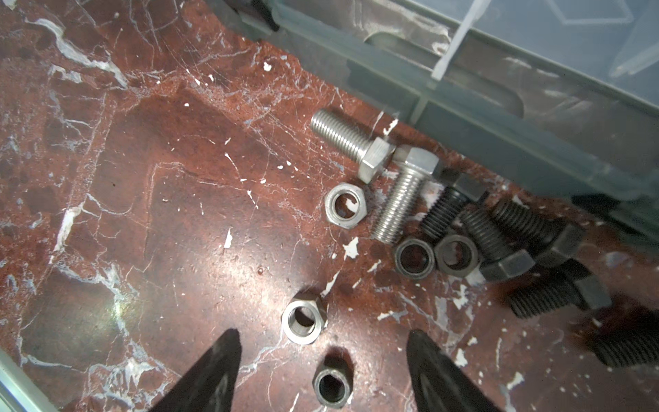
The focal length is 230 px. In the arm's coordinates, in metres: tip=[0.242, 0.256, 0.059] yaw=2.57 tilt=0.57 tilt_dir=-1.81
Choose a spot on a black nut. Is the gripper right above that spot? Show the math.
Black nut: at (331, 385)
Where the gripper would land: (335, 300)
Offset right in the image ≈ -0.002 m
Offset up in the image ≈ -0.044 m
Image right, in the arm's axes = (cos(yaw), sin(yaw)) = (cos(2.57), sin(2.57)) = (-0.841, 0.541)
Image up, in the arm's axes = (-sin(yaw), cos(yaw)) = (-0.541, -0.841)
Move = offset right · image right + offset up · image up = -0.002 · (-0.841, 0.541) + (-0.044) · (-0.541, -0.841) = (0.025, 0.036) m
Goal = tip + move = (0.242, 0.256) + (0.025, 0.036) = (0.267, 0.292) m
Length of the move = √(0.025² + 0.036²) = 0.044 m
Lined up (within 0.02 m)? 0.044 ≥ 0.02, so no
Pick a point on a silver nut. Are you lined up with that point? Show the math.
Silver nut: at (304, 321)
Where the gripper would land: (335, 300)
Offset right in the image ≈ -0.020 m
Offset up in the image ≈ -0.013 m
Image right, in the arm's axes = (cos(yaw), sin(yaw)) = (cos(2.57), sin(2.57)) = (-0.841, 0.541)
Image up, in the arm's axes = (-sin(yaw), cos(yaw)) = (-0.541, -0.841)
Move = offset right · image right + offset up · image up = -0.020 · (-0.841, 0.541) + (-0.013) · (-0.541, -0.841) = (0.024, 0.000) m
Goal = tip + move = (0.242, 0.256) + (0.024, 0.000) = (0.266, 0.256) m
Length of the move = √(0.024² + 0.000²) = 0.024 m
Lined up (within 0.02 m)? 0.024 ≥ 0.02, so no
